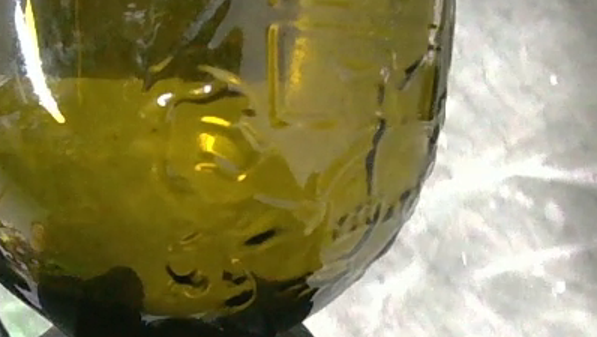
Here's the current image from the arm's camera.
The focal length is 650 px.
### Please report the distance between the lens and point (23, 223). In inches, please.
3.2

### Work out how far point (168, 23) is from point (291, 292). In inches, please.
1.6

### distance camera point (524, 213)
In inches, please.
8.6

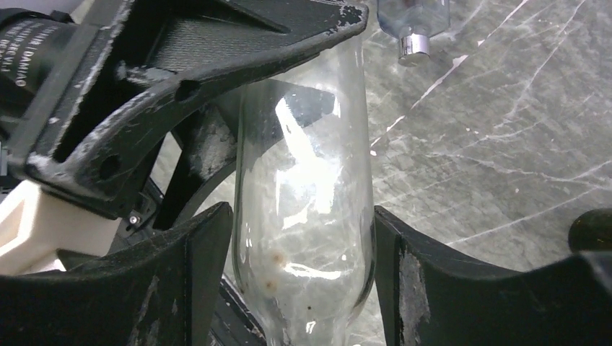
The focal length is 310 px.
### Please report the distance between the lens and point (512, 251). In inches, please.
14.5

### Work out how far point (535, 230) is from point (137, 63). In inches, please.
16.9

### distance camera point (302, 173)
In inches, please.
4.7

